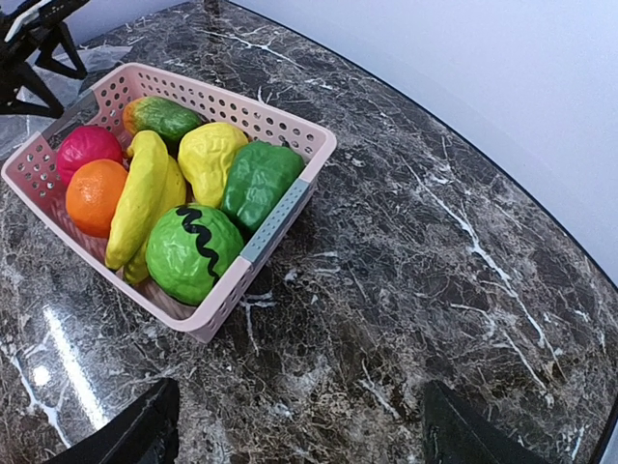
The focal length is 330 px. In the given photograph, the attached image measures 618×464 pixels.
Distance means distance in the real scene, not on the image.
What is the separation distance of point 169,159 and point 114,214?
3.06 inches

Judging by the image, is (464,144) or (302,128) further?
(464,144)

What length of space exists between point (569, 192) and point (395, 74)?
0.33 m

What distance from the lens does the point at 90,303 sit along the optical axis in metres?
0.27

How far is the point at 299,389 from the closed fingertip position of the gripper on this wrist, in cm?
17.4

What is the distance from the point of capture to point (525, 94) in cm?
33.8

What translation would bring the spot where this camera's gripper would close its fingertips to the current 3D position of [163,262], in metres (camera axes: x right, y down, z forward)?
(-0.097, -0.031, 0.127)

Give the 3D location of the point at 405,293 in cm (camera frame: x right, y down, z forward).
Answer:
(10.0, 5.7, 30.1)

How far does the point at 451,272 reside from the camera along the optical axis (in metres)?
0.32

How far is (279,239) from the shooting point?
29.8 centimetres

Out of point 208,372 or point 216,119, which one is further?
point 216,119

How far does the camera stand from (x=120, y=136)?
37.8 cm

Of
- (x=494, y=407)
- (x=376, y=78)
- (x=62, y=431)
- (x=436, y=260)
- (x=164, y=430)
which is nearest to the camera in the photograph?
(x=164, y=430)

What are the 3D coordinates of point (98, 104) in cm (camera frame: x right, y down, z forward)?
(-24.3, -15.4, 32.9)

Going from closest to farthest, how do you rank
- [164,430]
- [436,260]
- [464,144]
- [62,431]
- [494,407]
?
1. [164,430]
2. [62,431]
3. [494,407]
4. [436,260]
5. [464,144]

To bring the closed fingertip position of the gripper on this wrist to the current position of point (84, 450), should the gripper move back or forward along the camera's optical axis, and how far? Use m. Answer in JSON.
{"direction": "back", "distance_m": 0.043}

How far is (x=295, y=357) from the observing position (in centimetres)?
26.4

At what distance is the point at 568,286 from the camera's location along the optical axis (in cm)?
31.4

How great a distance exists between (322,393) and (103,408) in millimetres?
189

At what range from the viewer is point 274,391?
247 mm

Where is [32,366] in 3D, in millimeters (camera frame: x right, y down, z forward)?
(-258, 129, 228)

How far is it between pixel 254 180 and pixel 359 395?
20.1 cm

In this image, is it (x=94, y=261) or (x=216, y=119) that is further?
(x=216, y=119)

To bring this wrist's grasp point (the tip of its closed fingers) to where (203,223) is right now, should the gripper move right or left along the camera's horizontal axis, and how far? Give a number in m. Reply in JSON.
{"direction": "left", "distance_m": 0.069}

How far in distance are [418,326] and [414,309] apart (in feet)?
0.05

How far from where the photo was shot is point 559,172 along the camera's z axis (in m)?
0.35

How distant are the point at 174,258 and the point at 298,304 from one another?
12.0 centimetres
